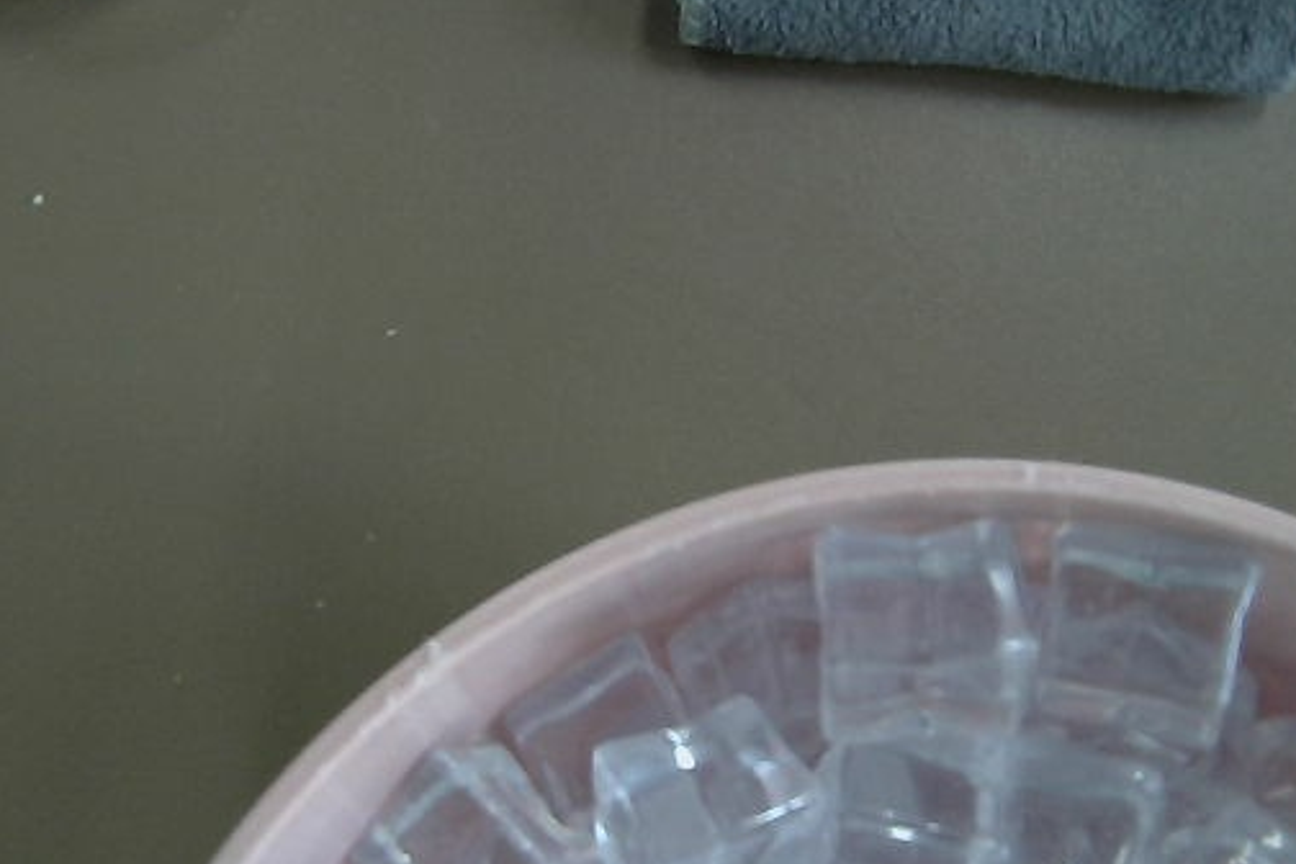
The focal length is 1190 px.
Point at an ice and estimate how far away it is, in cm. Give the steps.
Location: (924, 610)
Endpoints: (824, 635), (1024, 624)
Span in the image = sqrt((1024 - 824)^2 + (635 - 624)^2) = 200 px
Real span: about 2.4 cm
Depth = focal length * real span / span in the image = 1190 * 2.4 / 200 = 14.3 cm
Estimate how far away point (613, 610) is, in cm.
15.1
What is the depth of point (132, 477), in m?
0.23
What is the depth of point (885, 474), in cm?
13.3
